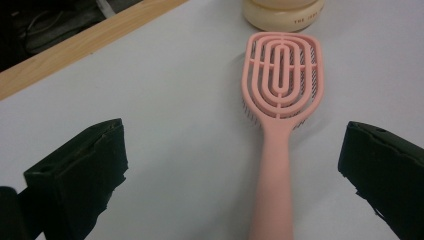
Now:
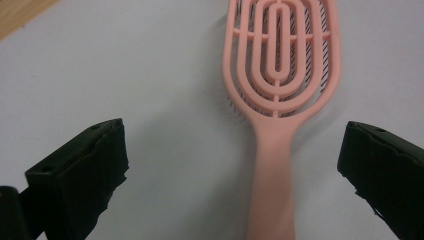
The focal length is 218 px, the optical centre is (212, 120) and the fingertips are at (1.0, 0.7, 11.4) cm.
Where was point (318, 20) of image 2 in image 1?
[309, 57]
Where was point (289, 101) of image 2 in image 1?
[288, 107]
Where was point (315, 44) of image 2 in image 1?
[307, 72]
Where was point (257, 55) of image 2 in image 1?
[266, 77]
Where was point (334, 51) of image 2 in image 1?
[319, 76]
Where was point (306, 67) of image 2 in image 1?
[301, 85]
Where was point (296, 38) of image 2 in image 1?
[293, 67]
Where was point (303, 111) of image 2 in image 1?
[298, 114]
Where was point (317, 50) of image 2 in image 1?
[308, 75]
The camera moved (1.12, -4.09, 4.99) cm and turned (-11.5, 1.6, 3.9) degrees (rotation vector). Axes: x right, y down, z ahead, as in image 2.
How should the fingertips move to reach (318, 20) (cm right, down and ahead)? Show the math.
Match in image 1: (309, 57)
Lens distortion: small
With the camera's turn undone = (309, 57) rotated by (11.5, -1.6, -3.9) degrees = (303, 0)
Disparity in y = 0 - 20 = -20 px
Pixels from centre = 0 - 120 = -120 px
Depth = (focal length * move down - pixels from centre * move ahead) / disparity = (218 * (-4.09) - (-120) * 4.99) / (-20) = (-891.62 - (-598.8)) / (-20) = -292.82 / (-20) = 14.6 cm
Right of the camera = (x - centre x) * depth / focal length = (318 - 212) * 14.6 / 218 = 7.1 cm
Down from the camera = (y - centre y) * depth / focal length = (20 - 120) * 14.6 / 218 = -6.7 cm
From the fingertips = (right, down, depth) - fingertips = (7.1, -6.7, 14.6) - (1.0, 0.7, 11.4) = (6.1, -7.4, 3.2) cm
Is that point where the fingertips would close? no
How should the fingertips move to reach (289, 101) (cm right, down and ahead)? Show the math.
Match in image 1: (288, 107)
Lens distortion: small
With the camera's turn undone = (288, 107) rotated by (11.5, -1.6, -3.9) degrees = (281, 57)
Disparity in y = 57 - 101 = -44 px
Pixels from centre = 57 - 120 = -63 px
Depth = (focal length * move down - pixels from centre * move ahead) / disparity = (218 * (-4.09) - (-63) * 4.99) / (-44) = (-891.62 - (-314.37)) / (-44) = -577.25 / (-44) = 13.1 cm
Right of the camera = (x - centre x) * depth / focal length = (289 - 212) * 13.1 / 218 = 4.6 cm
Down from the camera = (y - centre y) * depth / focal length = (101 - 120) * 13.1 / 218 = -1.1 cm
From the fingertips = (right, down, depth) - fingertips = (4.6, -1.1, 13.1) - (1.0, 0.7, 11.4) = (3.6, -1.8, 1.7) cm
Is that point where the fingertips would close? no
